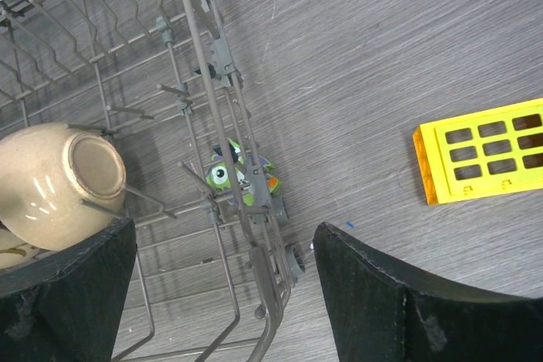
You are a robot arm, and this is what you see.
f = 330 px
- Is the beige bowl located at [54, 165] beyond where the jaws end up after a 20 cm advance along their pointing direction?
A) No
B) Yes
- A
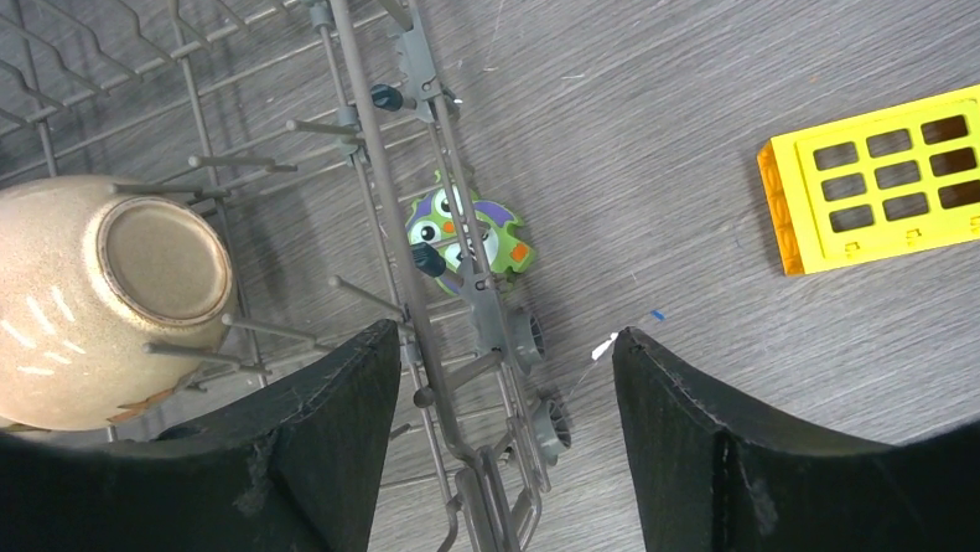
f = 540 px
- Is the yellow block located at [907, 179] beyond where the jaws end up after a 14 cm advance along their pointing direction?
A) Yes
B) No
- B
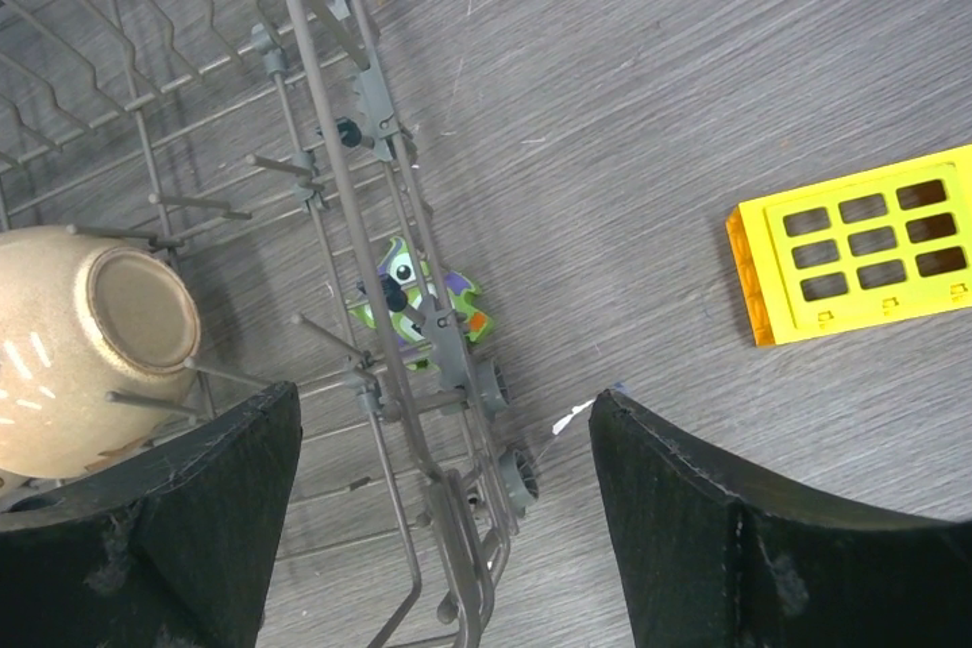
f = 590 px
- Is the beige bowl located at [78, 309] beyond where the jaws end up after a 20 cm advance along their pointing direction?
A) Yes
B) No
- B
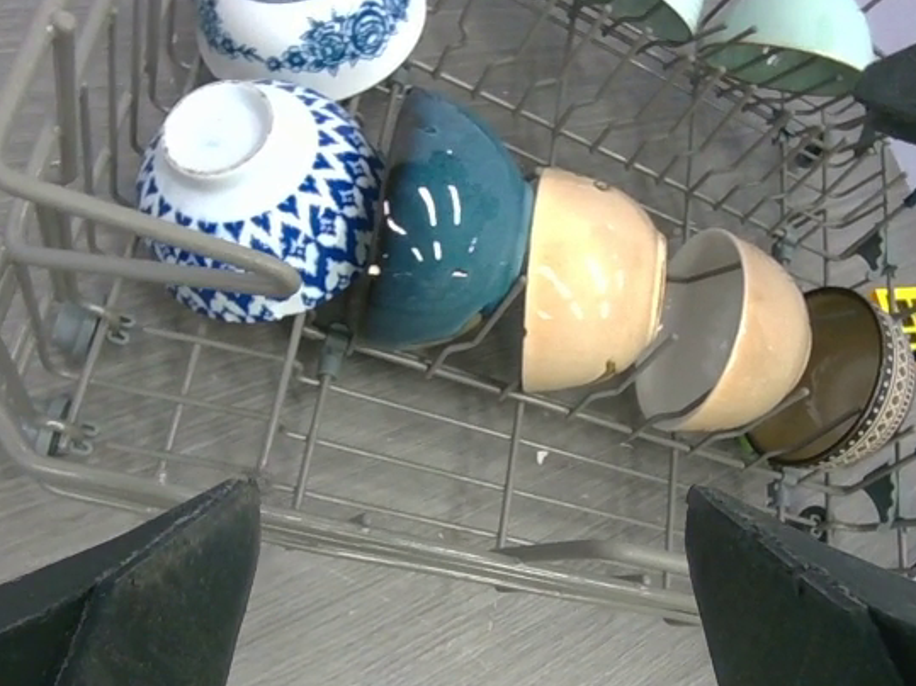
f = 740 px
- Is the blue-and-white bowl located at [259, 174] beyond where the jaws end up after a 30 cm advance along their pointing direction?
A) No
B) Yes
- A
